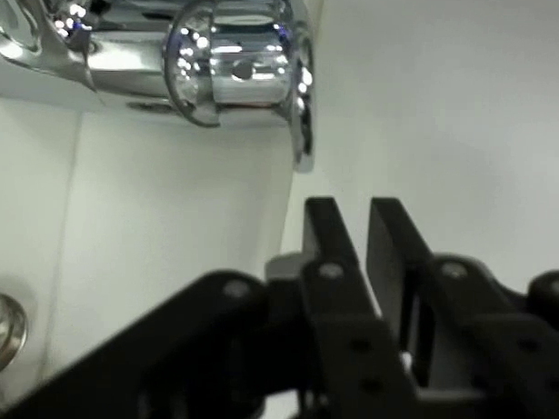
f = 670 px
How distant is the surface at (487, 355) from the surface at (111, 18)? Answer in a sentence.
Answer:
The segment joining the surface at (111, 18) and the surface at (487, 355) has a length of 209 millimetres.
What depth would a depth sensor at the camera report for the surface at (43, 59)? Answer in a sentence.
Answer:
The depth of the surface at (43, 59) is 287 millimetres.
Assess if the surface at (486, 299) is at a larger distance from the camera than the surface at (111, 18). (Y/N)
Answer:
N
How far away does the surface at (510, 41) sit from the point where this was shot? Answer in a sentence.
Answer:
Judging by eye, the surface at (510, 41) is 254 millimetres from the camera.
